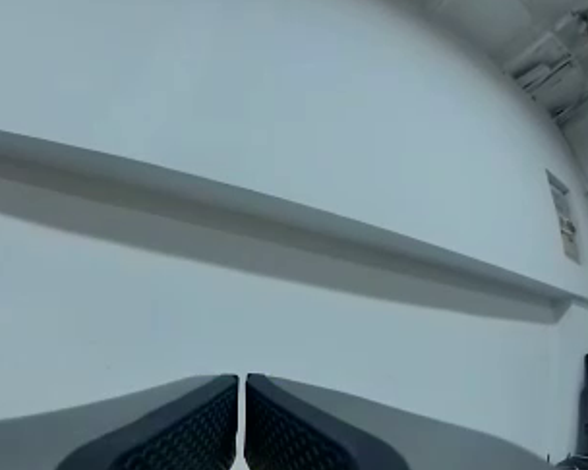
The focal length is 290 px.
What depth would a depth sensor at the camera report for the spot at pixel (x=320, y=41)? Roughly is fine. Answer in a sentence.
I'd estimate 950 mm.
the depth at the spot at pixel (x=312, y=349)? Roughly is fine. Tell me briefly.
Maybe 793 mm.
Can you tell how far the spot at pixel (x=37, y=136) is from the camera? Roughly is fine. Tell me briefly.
Maybe 470 mm.
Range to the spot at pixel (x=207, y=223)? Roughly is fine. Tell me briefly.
765 mm or so.
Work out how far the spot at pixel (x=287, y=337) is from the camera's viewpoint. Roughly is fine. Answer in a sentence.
That's 772 mm.
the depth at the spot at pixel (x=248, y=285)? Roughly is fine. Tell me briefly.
Looks like 768 mm.
